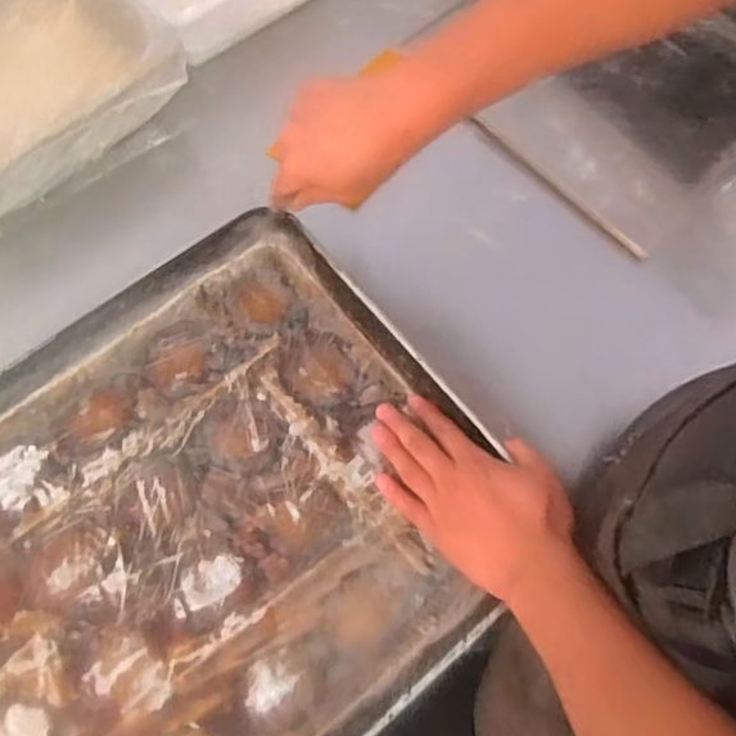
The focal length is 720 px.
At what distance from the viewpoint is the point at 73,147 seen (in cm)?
67.7

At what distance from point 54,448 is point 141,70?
1.185 ft

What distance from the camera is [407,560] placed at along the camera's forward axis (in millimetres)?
622

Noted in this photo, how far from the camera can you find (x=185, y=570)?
600 mm

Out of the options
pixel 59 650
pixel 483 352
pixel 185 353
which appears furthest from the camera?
pixel 483 352

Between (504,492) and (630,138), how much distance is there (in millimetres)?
435

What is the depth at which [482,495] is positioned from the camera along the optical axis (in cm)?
58.4

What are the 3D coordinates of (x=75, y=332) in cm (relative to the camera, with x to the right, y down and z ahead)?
(-26.2, -3.2, 61.8)

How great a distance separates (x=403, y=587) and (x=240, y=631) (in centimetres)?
13.9

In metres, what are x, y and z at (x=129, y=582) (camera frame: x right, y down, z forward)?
(-0.201, 0.179, 0.591)

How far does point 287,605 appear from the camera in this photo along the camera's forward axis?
597 mm

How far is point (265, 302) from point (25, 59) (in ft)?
1.079

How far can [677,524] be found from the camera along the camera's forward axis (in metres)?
0.416

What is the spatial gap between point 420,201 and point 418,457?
10.56 inches

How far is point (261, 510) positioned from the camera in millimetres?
622

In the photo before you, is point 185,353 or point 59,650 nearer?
point 59,650

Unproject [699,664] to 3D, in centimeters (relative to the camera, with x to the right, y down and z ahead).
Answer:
(17.5, 15.8, 41.4)

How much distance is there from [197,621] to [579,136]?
60.9cm

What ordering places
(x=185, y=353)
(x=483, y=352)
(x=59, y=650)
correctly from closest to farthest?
(x=59, y=650) < (x=185, y=353) < (x=483, y=352)

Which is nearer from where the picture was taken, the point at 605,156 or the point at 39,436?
the point at 39,436

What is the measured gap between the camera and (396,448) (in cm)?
64.0

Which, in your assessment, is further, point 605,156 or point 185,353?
point 605,156

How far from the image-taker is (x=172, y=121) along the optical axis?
74.3 cm
